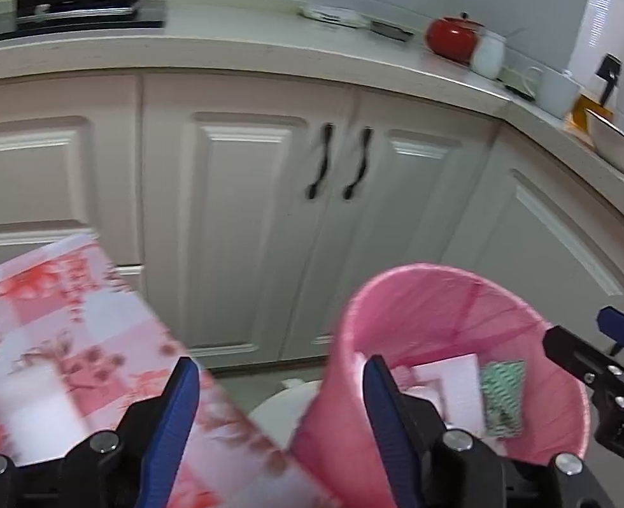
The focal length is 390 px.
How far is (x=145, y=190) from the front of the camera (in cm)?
52.1

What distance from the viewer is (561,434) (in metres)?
0.270

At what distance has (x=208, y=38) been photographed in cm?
38.8

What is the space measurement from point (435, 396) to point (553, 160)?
1.438 ft

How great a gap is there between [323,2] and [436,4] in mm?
375

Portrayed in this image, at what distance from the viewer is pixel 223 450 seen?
249 millimetres

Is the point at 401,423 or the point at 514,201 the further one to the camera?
the point at 514,201

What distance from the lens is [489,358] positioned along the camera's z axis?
15.14 inches

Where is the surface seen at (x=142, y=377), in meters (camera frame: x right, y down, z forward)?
(-0.132, 0.097, 0.276)

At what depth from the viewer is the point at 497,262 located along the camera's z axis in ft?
2.219

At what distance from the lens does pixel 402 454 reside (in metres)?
0.082

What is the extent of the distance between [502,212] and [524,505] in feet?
2.220

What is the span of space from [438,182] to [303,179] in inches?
10.35

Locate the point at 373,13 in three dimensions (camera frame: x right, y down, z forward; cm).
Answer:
(19.0, -69.8, 97.8)

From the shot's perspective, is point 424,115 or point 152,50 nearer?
point 152,50

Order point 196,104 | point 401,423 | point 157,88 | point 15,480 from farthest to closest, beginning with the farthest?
point 196,104 > point 157,88 > point 401,423 > point 15,480

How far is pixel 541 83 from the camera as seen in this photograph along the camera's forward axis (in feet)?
2.089

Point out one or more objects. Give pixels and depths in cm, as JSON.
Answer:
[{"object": "green packet", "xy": [503, 399], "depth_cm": 32.8}, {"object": "white foam", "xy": [456, 392], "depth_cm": 33.7}, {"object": "bin", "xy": [449, 310], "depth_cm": 38.8}]
